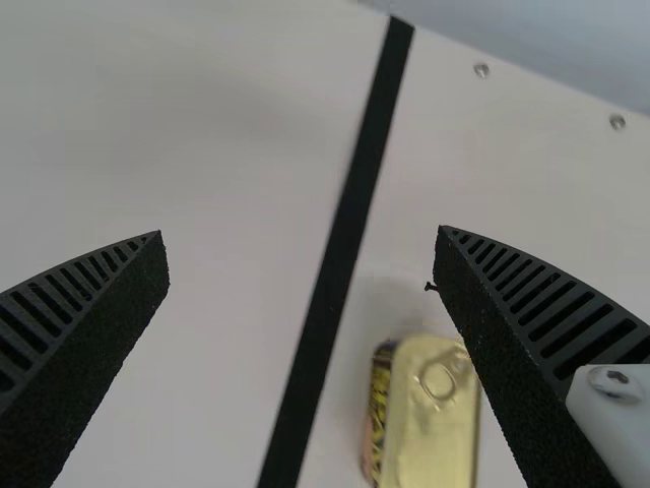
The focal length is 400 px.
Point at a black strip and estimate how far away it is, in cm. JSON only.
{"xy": [280, 468], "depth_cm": 24.5}
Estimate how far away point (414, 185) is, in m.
0.31
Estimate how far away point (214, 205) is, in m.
0.28
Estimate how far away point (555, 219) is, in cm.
32.4
